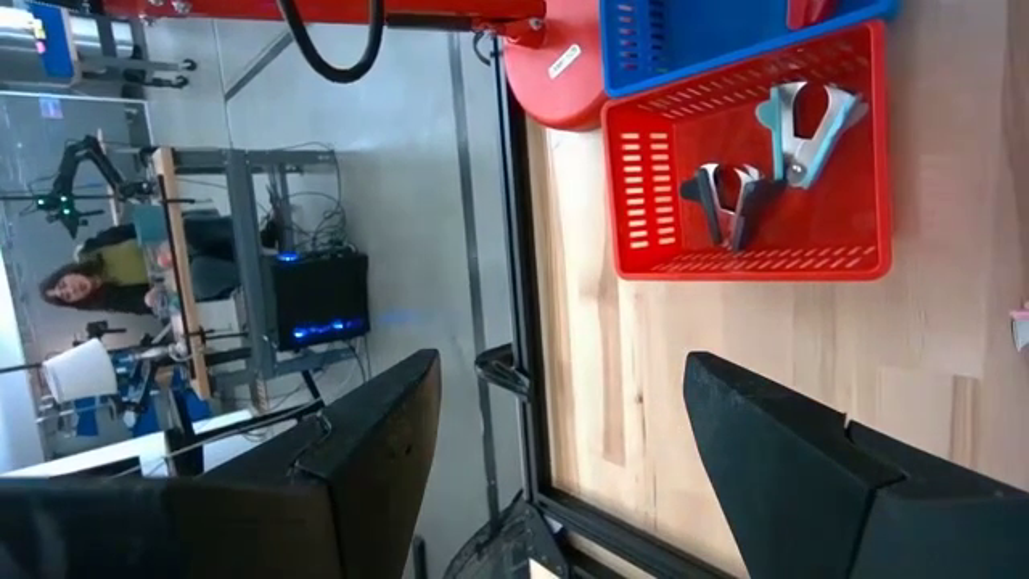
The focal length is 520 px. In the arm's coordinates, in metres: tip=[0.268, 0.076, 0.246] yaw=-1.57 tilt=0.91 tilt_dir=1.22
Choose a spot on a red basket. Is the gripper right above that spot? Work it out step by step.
Red basket: at (748, 256)
Going straight down, the gripper lands at: (913, 308)
Gap right in the picture: about -0.076 m
Gap up in the picture: about 0.027 m
Picture right, in the arm's axes = (cos(yaw), sin(yaw)) = (cos(-1.57), sin(-1.57)) = (0.001, -1.000)
Picture up, in the arm's axes = (-sin(yaw), cos(yaw)) = (1.000, 0.001)
Move = gap right * picture right + gap up * picture up = -0.076 * (0.001, -1.000) + 0.027 * (1.000, 0.001) = (0.027, 0.076) m
New position = tip + move = (0.268, 0.076) + (0.027, 0.076) = (0.295, 0.152) m
Length of the move = sqrt(0.027^2 + 0.076^2) = 0.081 m
Lined up (within 0.02 m)? 0.081 >= 0.02, so no
